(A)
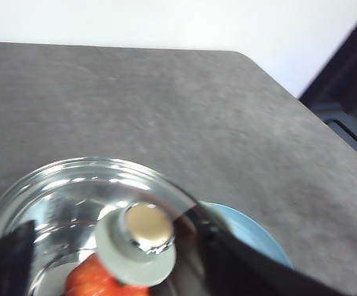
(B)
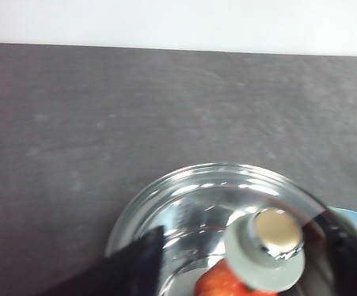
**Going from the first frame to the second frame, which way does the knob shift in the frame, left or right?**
right

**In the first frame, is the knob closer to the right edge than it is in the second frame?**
no

